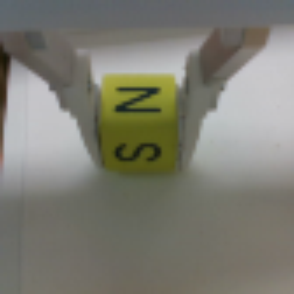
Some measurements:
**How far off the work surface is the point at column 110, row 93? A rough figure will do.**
The point at column 110, row 93 is 3 centimetres above the work surface.

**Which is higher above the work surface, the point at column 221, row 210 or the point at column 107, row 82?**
Of the point at column 221, row 210 and the point at column 107, row 82, the point at column 107, row 82 is higher.

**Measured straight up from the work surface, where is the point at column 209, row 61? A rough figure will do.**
The point at column 209, row 61 is 6 centimetres above the work surface.

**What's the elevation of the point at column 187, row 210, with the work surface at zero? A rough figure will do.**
The point at column 187, row 210 is 0 centimetres above the work surface.

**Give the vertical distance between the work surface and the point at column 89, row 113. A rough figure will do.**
Relative to the work surface, the height of the point at column 89, row 113 is 3 centimetres.

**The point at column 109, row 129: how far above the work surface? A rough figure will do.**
Measured up from the work surface, the point at column 109, row 129 is at 2 centimetres.

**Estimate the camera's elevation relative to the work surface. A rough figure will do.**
The lens's height over the work surface is 16 centimetres.

